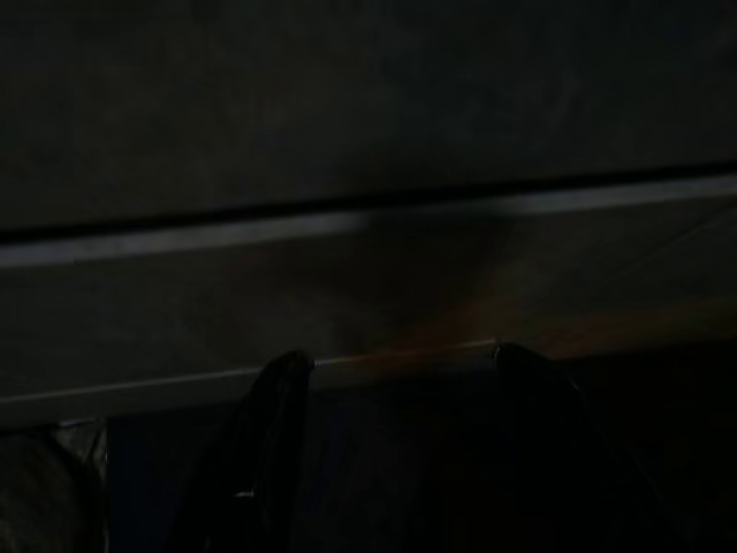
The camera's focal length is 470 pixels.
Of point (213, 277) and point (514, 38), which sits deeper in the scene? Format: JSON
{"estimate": "point (213, 277)"}

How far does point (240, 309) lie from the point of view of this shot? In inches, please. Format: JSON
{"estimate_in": 7.4}

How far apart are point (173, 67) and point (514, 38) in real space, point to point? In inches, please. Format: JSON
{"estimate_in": 2.2}

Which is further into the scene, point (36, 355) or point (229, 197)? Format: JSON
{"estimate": "point (36, 355)"}

